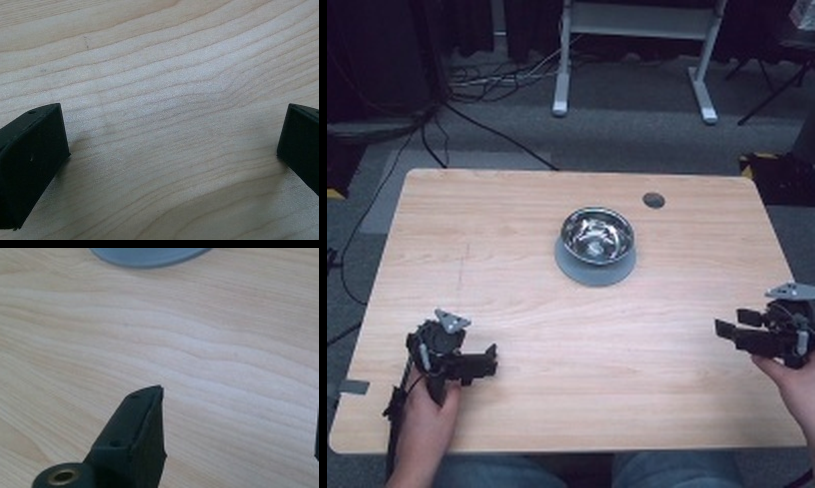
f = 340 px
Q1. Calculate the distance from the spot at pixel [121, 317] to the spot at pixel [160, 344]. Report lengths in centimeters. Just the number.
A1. 4.5

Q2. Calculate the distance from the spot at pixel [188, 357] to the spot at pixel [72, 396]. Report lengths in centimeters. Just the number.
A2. 8.6

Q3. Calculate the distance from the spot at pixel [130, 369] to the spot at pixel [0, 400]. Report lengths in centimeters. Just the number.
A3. 9.9

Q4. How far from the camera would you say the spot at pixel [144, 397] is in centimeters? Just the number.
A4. 9.6

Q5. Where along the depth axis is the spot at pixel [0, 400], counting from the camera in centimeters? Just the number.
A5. 26.8

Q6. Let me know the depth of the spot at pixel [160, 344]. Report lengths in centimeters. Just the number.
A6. 25.4

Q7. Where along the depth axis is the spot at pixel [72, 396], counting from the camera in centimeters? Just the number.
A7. 25.2

